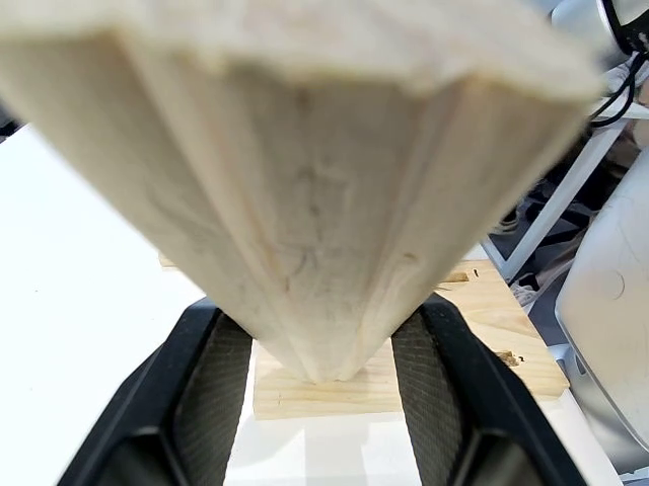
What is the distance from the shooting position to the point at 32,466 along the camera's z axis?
20.1cm

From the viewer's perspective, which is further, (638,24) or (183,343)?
(638,24)

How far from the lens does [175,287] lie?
30.8 cm

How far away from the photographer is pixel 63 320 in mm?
275

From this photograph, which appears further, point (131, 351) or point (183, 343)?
point (131, 351)

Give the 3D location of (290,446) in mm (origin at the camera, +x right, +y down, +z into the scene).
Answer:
(-24, 128, 218)

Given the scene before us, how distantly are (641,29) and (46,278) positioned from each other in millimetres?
570

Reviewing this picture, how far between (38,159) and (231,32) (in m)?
0.601

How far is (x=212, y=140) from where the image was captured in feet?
0.112

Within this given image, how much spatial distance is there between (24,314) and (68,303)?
1.39 inches

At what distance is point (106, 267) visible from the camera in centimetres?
32.0

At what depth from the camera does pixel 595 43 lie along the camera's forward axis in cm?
25.8

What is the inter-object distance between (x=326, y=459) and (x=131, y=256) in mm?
280

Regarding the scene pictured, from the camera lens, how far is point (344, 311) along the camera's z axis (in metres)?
0.064

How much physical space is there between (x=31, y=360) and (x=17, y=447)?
6.9 cm

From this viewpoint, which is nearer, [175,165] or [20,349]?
[175,165]

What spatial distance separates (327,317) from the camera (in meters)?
0.066

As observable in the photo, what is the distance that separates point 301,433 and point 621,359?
0.230 meters

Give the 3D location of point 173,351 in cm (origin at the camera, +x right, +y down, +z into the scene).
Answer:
(-3.0, 1.7, 6.2)

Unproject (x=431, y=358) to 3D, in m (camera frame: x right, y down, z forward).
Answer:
(0.022, 0.019, 0.064)

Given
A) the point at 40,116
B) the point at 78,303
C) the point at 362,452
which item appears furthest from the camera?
the point at 78,303

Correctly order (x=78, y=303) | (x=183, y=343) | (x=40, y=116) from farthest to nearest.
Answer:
(x=78, y=303) → (x=183, y=343) → (x=40, y=116)

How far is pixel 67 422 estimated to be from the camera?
22.1 centimetres
